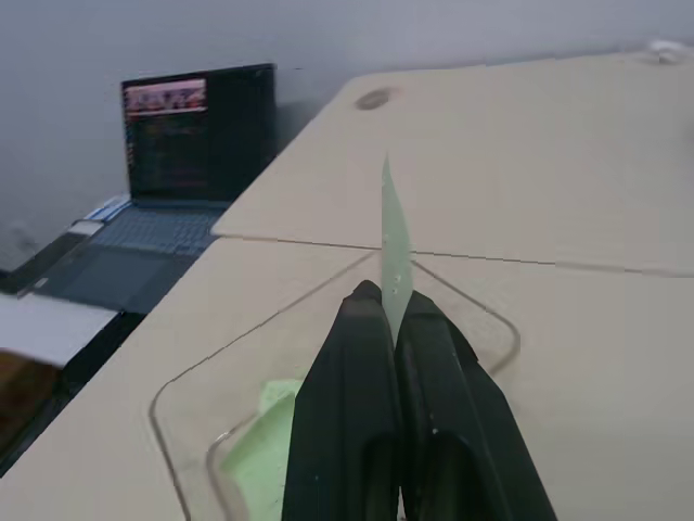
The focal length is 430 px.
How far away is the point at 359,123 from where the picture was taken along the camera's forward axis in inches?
22.23

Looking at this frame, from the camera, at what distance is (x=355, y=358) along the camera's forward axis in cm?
6.6

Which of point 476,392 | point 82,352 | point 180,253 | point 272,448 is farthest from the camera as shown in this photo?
point 180,253

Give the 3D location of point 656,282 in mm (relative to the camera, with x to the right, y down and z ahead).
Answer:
(190, 12, 256)

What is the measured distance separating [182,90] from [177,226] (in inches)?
9.56

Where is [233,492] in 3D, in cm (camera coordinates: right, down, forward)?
(-5.4, 11.1, 20.5)

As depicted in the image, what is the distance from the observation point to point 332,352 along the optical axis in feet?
0.231

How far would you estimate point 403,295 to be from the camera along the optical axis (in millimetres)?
81

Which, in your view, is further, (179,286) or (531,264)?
(179,286)

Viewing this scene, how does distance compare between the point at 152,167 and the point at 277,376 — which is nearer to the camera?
the point at 277,376

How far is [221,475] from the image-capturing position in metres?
0.213

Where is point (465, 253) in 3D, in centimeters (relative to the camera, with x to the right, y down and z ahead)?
(8.9, -0.7, 31.6)

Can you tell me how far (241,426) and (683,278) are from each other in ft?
0.896

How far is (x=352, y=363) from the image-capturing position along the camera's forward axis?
6.6cm

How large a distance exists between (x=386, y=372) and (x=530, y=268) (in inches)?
10.06

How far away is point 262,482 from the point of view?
8.03 inches

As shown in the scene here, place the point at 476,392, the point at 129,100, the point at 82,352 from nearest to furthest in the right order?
the point at 476,392 < the point at 82,352 < the point at 129,100

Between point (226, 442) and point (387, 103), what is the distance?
502 mm

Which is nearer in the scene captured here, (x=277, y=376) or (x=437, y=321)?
(x=437, y=321)

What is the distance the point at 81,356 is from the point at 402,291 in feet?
2.047

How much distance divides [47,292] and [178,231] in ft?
0.744

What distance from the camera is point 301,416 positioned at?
63 mm

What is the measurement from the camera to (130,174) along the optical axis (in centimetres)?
84.8
